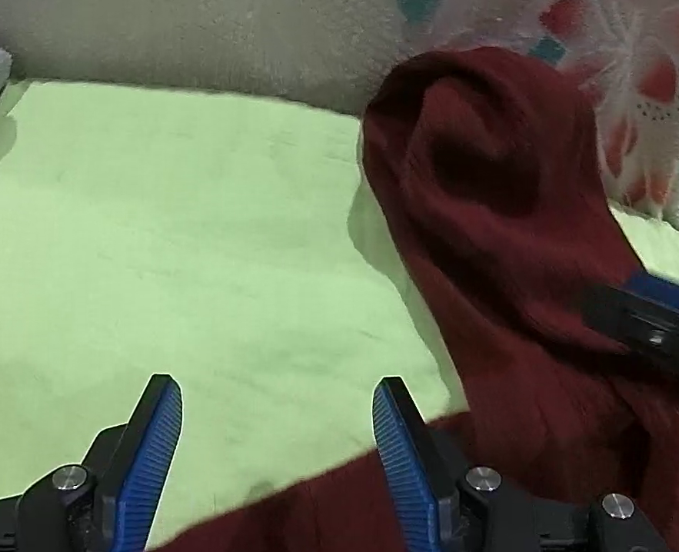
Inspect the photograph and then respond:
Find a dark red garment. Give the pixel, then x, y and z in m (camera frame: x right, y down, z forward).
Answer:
[502,225], at (0.078, -0.023, 0.217)

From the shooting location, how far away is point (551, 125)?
0.702ft

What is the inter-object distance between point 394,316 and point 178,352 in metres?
0.098

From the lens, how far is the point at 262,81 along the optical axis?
26.1 centimetres

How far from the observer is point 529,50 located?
0.244m

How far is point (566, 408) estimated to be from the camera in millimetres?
201

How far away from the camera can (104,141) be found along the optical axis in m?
0.224

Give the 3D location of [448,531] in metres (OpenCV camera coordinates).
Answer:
(0.020, 0.044, 0.073)

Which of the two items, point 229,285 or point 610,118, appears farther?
point 610,118

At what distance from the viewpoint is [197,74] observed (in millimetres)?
254

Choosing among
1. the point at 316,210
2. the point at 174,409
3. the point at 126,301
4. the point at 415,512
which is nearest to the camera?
the point at 415,512

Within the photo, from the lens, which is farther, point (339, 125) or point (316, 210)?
point (339, 125)

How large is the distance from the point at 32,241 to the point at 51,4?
14.6cm

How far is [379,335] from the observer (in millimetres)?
212

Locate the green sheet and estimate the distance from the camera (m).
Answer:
[133,248], 0.201 m

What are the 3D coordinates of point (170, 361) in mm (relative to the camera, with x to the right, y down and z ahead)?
(-67, 35, 181)

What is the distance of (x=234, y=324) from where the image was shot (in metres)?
0.197

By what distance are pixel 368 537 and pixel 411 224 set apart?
5.55 inches

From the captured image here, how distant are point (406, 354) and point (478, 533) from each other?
0.139m
